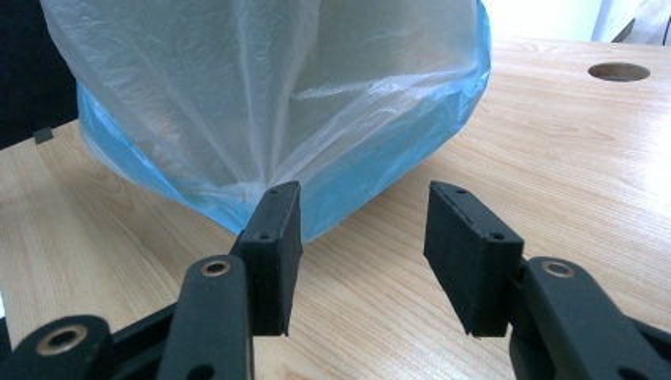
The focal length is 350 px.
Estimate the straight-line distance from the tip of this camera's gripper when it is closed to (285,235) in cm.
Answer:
3.9

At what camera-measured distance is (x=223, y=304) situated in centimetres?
5.9

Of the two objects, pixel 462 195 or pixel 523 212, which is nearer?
pixel 462 195

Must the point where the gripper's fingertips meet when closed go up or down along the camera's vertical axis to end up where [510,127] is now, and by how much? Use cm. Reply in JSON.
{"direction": "up", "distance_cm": 6.1}

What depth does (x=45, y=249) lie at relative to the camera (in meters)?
0.272

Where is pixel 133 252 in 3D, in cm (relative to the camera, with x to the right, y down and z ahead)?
(-14.8, 4.6, 25.3)

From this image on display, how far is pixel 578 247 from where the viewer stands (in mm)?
196

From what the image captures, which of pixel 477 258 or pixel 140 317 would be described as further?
pixel 140 317

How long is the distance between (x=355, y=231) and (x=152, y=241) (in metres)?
0.153

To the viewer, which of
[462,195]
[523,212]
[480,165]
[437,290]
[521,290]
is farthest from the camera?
[480,165]

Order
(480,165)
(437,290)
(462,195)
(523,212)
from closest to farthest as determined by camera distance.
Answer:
(462,195), (437,290), (523,212), (480,165)

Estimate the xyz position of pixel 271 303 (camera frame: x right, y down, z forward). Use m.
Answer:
(-0.014, 0.025, 0.075)

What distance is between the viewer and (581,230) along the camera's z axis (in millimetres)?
204

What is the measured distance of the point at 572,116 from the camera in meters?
0.298

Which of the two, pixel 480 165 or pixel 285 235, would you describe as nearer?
pixel 285 235

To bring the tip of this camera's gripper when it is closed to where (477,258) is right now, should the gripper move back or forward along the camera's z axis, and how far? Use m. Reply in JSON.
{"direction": "back", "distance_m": 0.039}

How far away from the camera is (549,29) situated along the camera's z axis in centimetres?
152.2

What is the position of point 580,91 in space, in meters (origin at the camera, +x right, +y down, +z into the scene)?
(0.236, -0.095, 0.329)

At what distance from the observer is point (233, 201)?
177mm

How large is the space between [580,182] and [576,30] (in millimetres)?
1665

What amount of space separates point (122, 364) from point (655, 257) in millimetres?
243

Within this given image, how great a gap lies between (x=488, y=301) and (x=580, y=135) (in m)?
0.268

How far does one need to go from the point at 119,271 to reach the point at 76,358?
0.738ft

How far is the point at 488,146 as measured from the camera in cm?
28.3

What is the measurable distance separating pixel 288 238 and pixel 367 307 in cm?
12.1

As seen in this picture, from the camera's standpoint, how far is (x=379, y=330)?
0.178 m

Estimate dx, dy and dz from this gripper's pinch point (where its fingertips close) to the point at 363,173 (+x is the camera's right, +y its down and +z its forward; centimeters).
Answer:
(0.5, -1.4, 5.5)
